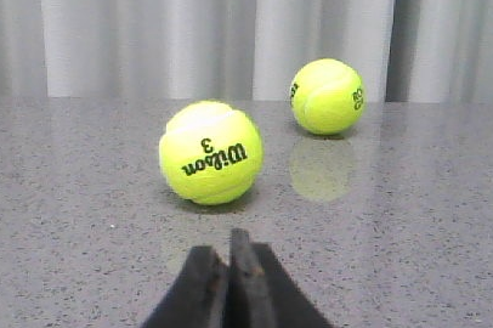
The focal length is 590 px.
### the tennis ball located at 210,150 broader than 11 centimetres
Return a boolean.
False

